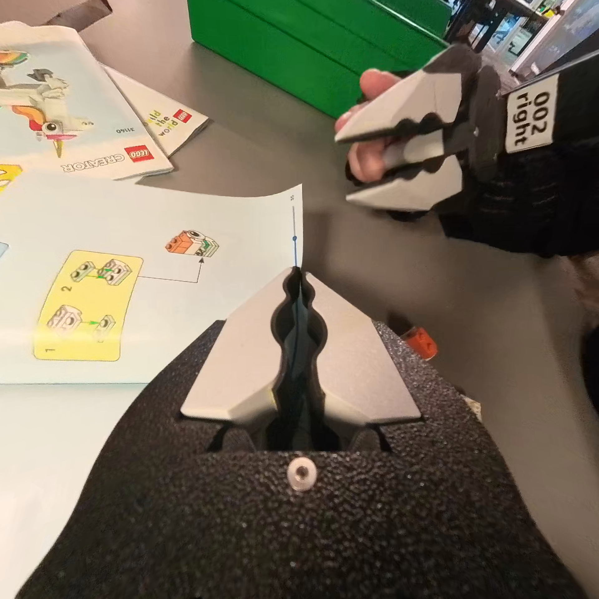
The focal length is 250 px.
<question>Say whether the green box near (x=291, y=48) sits closer to the lens than the open instruction page near (x=162, y=259) does.</question>
<answer>No.</answer>
<question>What is the depth value of the spot at (x=192, y=103)? (Unit: centimetres) Answer in a sentence.</question>
<answer>That's 24.4 centimetres.</answer>
<question>distance from camera to the spot at (x=12, y=115)? (Unit: centimetres) Answer in a sentence.</question>
<answer>It's roughly 17.3 centimetres from the lens.</answer>
<question>Give the depth of the spot at (x=353, y=23) relative to the camera. (Unit: centimetres) Tell me briefly.</question>
<answer>Maybe 23.7 centimetres.</answer>
<question>Give me the range from the camera to the spot at (x=40, y=1). (Unit: centimetres) Answer in a sentence.</question>
<answer>It's about 24.5 centimetres away.</answer>
<question>depth from camera for the spot at (x=475, y=13)
(Unit: centimetres) Tell me briefly.</question>
<answer>Looks like 314.9 centimetres.</answer>
<question>Is the spot at (x=354, y=55) in front of the spot at (x=421, y=594), as seen from the camera?</question>
<answer>No.</answer>
